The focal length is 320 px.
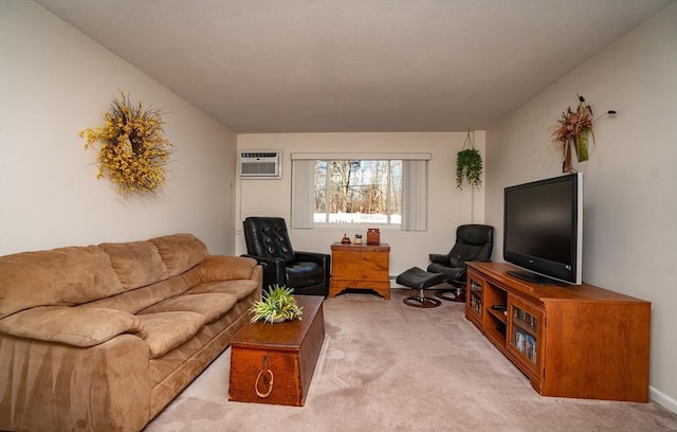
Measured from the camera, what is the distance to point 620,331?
1905 millimetres

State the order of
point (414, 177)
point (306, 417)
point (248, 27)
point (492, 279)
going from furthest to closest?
point (414, 177)
point (492, 279)
point (248, 27)
point (306, 417)

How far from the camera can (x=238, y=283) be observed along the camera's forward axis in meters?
2.93

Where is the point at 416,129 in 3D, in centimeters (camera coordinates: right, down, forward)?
(113, -125, 464)

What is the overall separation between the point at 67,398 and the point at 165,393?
0.44m

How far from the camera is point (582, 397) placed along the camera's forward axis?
6.35 ft

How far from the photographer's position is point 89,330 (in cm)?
141

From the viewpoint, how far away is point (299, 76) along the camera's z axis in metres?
2.87

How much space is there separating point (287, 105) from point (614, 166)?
3.04m

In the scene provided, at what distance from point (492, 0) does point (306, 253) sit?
3.33m

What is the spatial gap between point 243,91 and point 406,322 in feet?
9.45

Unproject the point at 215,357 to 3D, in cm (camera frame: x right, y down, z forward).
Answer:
(-91, 104, 235)

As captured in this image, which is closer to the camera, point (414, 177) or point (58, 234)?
point (58, 234)

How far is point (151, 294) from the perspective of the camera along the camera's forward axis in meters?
2.41

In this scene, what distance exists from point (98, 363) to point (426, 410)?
166cm

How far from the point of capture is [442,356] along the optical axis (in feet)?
8.18

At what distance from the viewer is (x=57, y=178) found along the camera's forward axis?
6.93 feet

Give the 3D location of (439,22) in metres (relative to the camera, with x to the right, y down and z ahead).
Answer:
(0.64, -1.23, 2.03)

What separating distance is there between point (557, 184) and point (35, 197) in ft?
11.3

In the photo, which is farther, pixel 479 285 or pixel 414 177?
pixel 414 177

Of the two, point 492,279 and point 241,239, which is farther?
point 241,239

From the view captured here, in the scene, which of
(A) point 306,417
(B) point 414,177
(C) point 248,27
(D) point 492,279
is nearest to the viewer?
(A) point 306,417

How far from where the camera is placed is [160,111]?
122 inches
